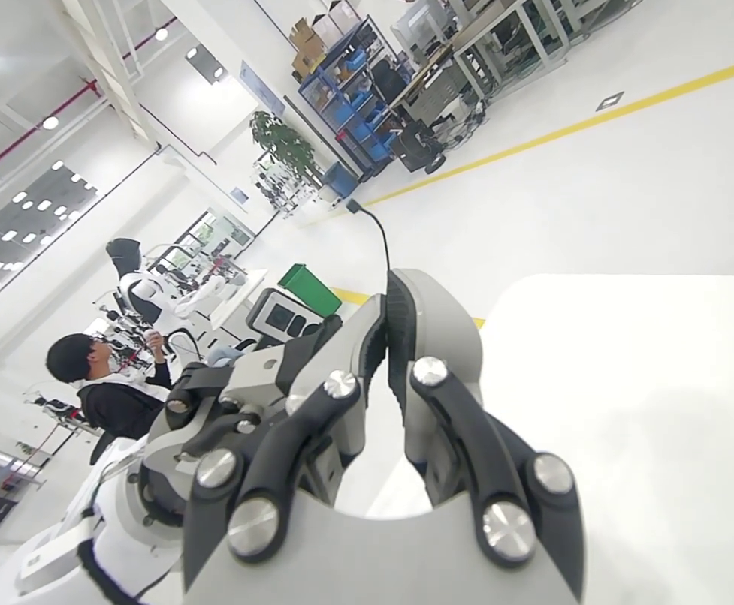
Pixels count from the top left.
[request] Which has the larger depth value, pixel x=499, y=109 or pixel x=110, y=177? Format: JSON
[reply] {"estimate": "pixel x=110, y=177"}
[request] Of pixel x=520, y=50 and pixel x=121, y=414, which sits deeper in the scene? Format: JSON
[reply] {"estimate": "pixel x=520, y=50"}
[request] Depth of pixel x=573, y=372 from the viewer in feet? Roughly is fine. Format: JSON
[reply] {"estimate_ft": 1}
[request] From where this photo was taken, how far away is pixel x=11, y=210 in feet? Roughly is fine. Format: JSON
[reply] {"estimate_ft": 17}
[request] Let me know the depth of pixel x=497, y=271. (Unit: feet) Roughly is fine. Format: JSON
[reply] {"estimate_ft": 5}
